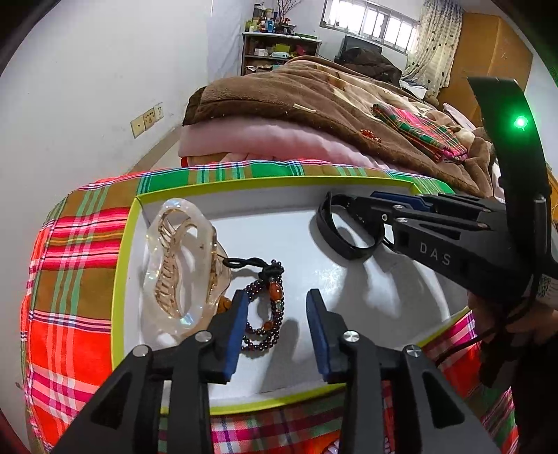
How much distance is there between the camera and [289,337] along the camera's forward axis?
5.11 inches

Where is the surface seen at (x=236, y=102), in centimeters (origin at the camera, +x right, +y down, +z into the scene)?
(-6.8, -23.7, 31.1)

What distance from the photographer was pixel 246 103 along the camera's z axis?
311 millimetres

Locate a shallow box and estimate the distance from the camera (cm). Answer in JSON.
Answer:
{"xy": [122, 279], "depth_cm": 11.0}

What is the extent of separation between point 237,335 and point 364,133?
0.472 meters

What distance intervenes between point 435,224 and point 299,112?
11.84 inches

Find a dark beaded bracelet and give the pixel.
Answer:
(267, 307)

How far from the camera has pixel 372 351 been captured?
63 mm

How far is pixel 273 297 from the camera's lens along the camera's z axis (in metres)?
0.129

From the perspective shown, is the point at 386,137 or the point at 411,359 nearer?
the point at 411,359

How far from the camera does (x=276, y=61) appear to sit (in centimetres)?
156.0

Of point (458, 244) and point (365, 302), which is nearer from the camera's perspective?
point (458, 244)

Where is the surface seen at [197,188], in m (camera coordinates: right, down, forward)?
(-0.062, -0.041, 0.158)

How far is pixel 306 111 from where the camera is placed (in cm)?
31.9

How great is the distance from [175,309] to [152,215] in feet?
0.312

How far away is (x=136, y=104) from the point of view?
691 mm

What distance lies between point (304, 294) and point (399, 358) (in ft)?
0.298

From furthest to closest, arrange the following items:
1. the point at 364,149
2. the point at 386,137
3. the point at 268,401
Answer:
the point at 386,137
the point at 364,149
the point at 268,401

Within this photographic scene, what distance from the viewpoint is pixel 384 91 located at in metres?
0.740
